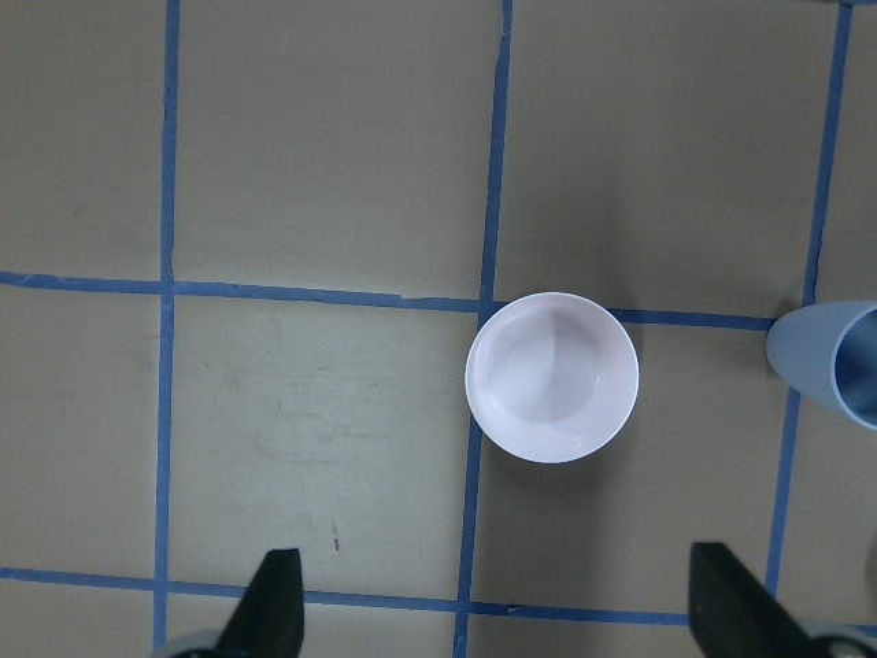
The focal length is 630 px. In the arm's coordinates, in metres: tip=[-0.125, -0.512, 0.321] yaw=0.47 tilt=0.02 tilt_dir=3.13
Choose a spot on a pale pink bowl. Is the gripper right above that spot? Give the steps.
Pale pink bowl: at (551, 377)
Where the gripper would land: (467, 371)
Offset right in the picture ~ 0.064 m
Offset up in the picture ~ -0.009 m
Picture right, in the arm's axes = (cos(yaw), sin(yaw)) = (cos(0.47), sin(0.47)) = (0.892, 0.453)
Picture up, in the arm's axes = (-sin(yaw), cos(yaw)) = (-0.453, 0.892)
Move = offset right * picture right + offset up * picture up = 0.064 * (0.892, 0.453) + (-0.009) * (-0.453, 0.892) = (0.061, 0.021) m
Target = tip + move = (-0.125, -0.512) + (0.061, 0.021) = (-0.064, -0.491) m
Length of the move = sqrt(0.061**2 + 0.021**2) = 0.065 m
Lined up (within 0.02 m)? 0.065 >= 0.02, so no
